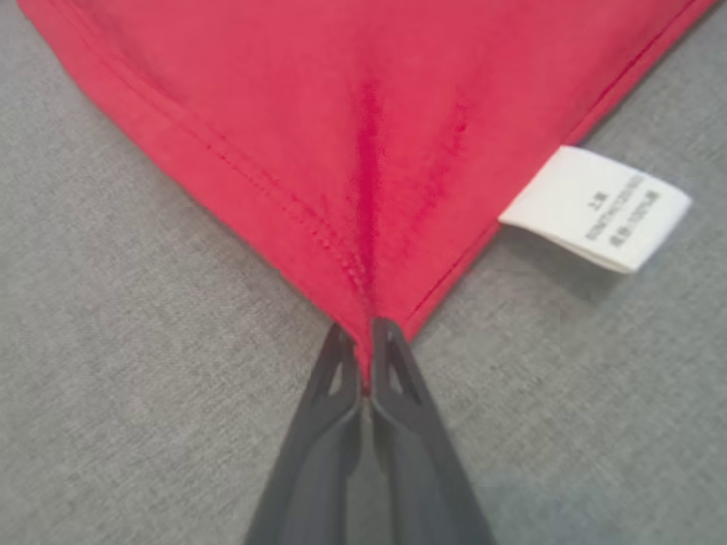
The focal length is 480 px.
point [407, 88] to point [196, 14] straight line (mm): 94
point-to-point distance point [156, 420]–point [130, 438] (mm): 7
distance from camera to point [90, 328] (mm): 125
farther one between point [92, 461] and point [196, 14]: point [196, 14]
nearer item, point [156, 420] vs point [350, 112]: point [156, 420]
camera-to-point [130, 438] distance (mm): 110
